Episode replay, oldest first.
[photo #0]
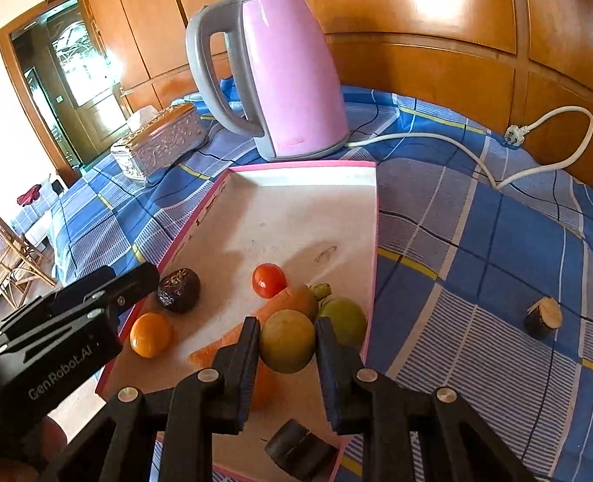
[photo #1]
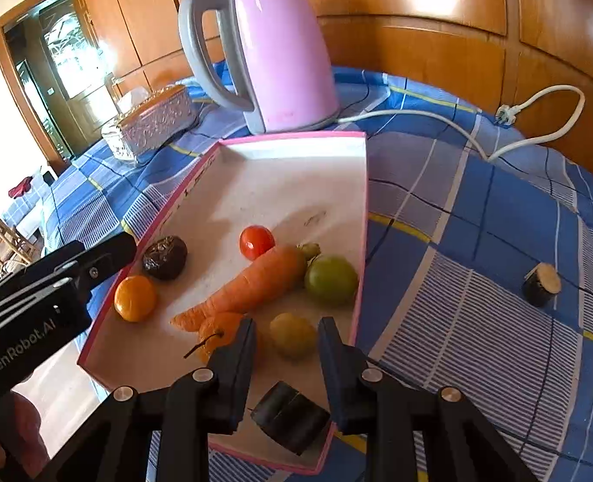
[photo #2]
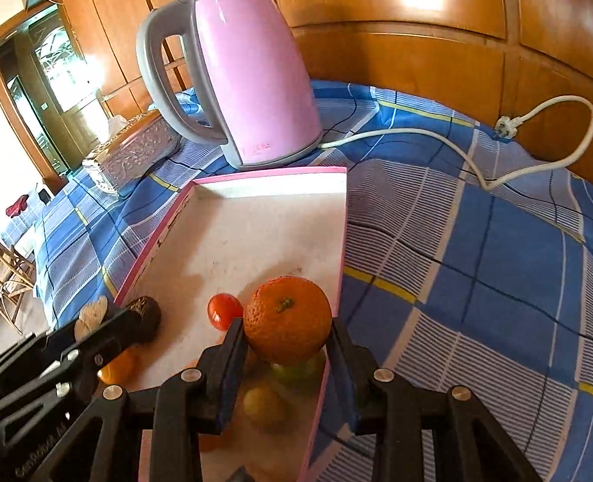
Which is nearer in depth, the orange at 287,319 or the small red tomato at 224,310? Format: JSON {"estimate": "orange"}
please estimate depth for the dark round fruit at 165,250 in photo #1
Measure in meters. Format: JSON {"estimate_m": 0.206}
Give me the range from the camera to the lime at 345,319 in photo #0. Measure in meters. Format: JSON {"estimate_m": 0.161}
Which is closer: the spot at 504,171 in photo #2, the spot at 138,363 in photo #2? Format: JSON {"estimate": "spot at 138,363 in photo #2"}
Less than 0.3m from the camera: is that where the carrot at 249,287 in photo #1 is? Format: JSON {"estimate": true}
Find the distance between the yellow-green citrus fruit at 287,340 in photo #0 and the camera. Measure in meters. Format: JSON {"estimate_m": 0.101}
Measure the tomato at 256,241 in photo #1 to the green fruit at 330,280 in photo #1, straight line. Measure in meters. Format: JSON {"estimate_m": 0.066}
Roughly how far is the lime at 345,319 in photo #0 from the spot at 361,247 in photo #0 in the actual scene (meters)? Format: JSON {"estimate_m": 0.089}
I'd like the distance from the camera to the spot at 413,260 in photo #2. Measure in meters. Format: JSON {"estimate_m": 0.205}
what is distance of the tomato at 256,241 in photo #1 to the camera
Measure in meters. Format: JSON {"estimate_m": 0.195}
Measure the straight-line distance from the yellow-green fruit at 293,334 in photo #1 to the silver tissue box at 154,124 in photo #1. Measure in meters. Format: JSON {"estimate_m": 0.453}
